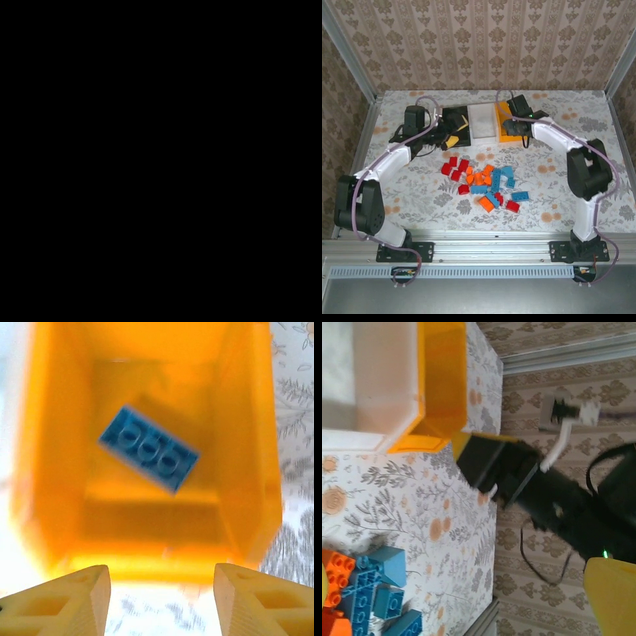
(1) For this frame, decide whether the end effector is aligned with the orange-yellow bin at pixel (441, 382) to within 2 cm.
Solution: nope
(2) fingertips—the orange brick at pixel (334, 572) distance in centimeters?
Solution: 20.2
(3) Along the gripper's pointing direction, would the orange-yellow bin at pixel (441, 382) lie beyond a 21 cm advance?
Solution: yep
